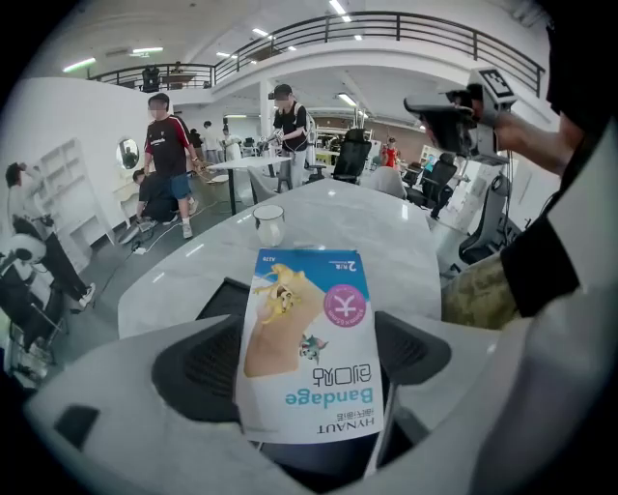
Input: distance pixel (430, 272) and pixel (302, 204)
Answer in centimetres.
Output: 51.8
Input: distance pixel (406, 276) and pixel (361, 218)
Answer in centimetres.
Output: 28.2
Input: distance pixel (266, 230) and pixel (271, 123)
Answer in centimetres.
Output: 379.8
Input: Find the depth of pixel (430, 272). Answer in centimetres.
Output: 33.8
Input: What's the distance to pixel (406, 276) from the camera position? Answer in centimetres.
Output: 32.7
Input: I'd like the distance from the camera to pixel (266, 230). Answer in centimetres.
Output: 33.0
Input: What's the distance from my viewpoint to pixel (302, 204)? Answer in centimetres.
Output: 60.3
